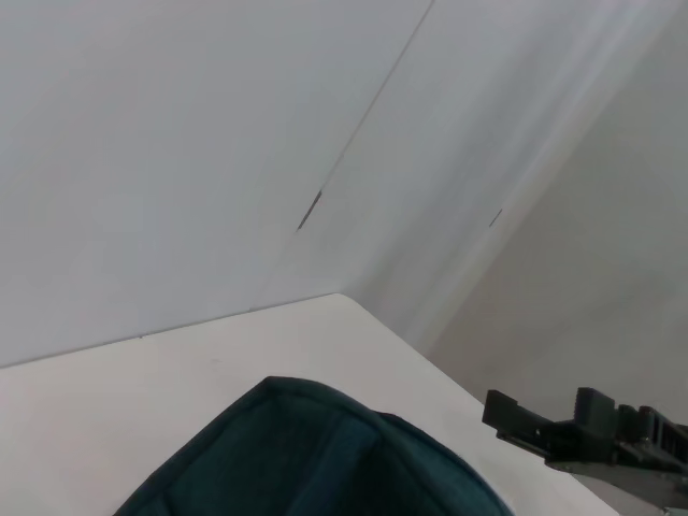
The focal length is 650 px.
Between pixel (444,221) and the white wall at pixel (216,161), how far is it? Roughly 0.64 m in a straight line.
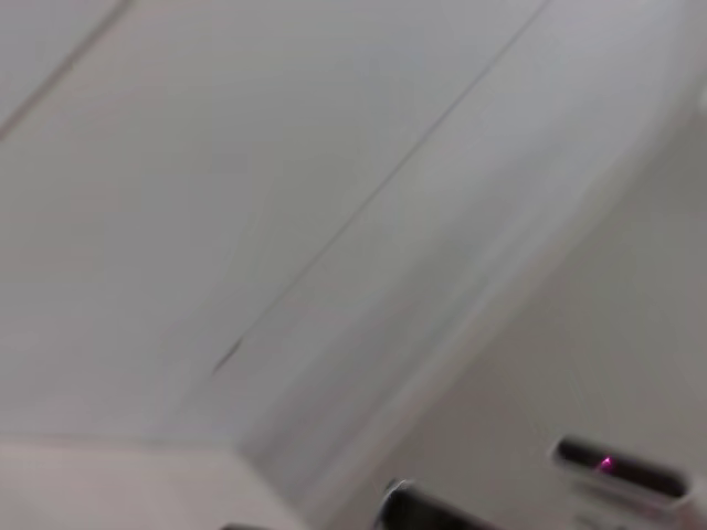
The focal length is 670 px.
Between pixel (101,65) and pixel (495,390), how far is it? Roughly 1.58 m in a straight line.
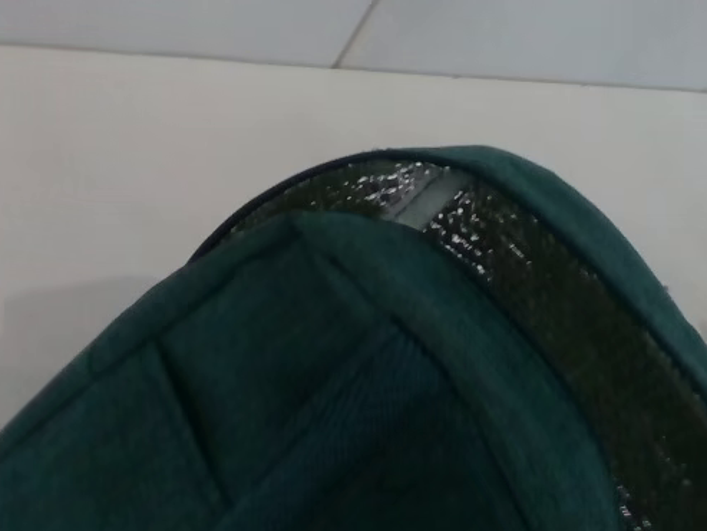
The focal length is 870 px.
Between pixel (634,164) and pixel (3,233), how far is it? Roughly 0.46 m in a straight line.
